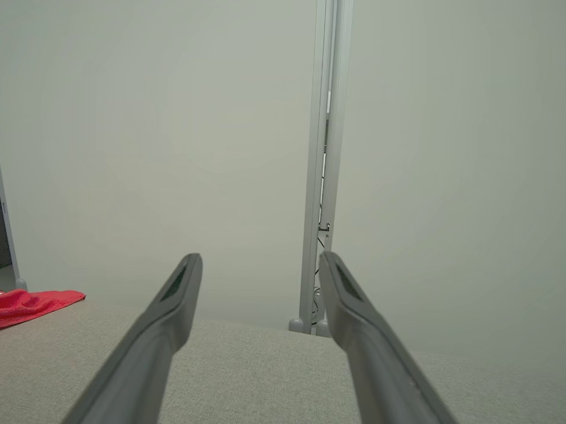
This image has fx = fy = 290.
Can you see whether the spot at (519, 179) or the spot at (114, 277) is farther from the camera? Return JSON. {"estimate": "spot at (114, 277)"}
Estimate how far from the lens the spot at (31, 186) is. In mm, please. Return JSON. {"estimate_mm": 794}
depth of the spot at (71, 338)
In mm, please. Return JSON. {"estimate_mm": 392}
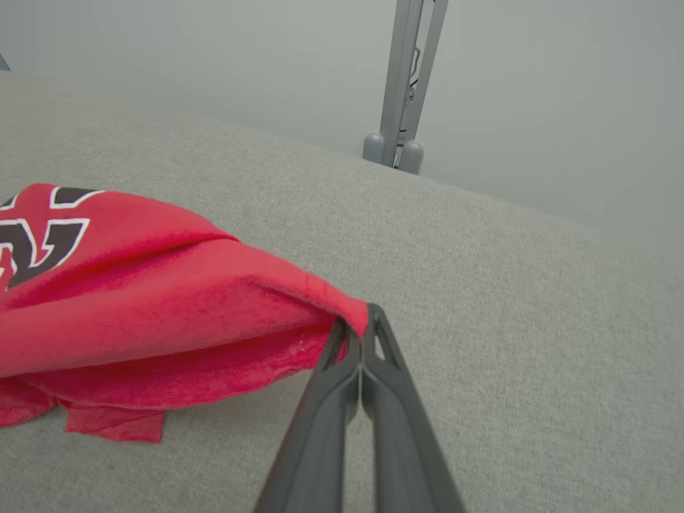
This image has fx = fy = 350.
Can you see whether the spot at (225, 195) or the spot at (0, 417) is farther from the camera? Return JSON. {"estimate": "spot at (225, 195)"}
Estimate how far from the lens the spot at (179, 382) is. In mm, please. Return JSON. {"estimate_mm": 155}
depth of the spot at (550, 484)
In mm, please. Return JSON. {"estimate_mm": 193}
